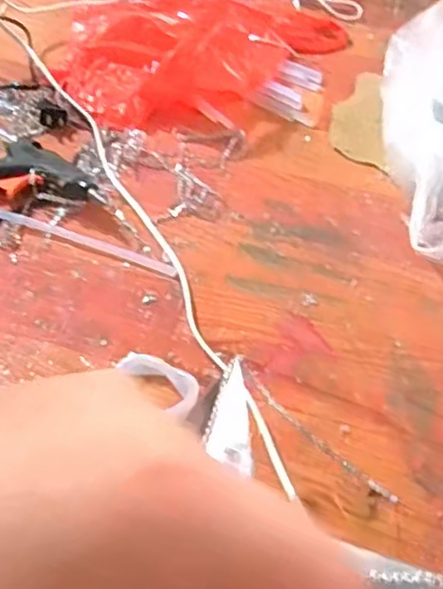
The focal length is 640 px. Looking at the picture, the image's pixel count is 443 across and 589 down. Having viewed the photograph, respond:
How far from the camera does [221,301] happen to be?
0.512 meters

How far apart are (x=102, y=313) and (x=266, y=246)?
160 millimetres

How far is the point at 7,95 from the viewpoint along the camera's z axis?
2.231 ft

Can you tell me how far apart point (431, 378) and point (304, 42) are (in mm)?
503

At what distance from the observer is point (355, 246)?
0.577m

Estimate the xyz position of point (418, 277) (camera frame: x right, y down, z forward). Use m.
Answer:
(0.169, -0.015, 0.557)

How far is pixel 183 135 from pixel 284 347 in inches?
11.21

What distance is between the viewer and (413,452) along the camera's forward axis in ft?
1.438

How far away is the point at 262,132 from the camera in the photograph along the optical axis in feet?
2.227

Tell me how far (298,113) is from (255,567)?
0.659 meters

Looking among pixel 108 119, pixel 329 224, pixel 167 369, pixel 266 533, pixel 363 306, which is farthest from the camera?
pixel 108 119

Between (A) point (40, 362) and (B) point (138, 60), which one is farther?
(B) point (138, 60)

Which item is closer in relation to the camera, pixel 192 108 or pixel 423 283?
pixel 423 283

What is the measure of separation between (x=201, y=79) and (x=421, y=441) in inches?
17.66

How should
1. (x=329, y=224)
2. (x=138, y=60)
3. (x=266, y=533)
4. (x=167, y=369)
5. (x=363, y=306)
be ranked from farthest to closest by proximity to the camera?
(x=138, y=60)
(x=329, y=224)
(x=363, y=306)
(x=167, y=369)
(x=266, y=533)

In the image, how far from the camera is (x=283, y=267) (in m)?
0.549

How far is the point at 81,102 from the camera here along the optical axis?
2.196 ft

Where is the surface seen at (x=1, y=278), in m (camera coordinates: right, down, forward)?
(-0.178, -0.013, 0.512)

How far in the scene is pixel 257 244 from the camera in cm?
56.6

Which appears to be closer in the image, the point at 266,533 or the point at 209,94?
the point at 266,533

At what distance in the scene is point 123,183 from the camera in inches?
23.46

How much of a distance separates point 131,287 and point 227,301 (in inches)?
3.11

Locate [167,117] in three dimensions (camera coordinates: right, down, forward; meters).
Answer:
(-0.058, -0.191, 0.685)
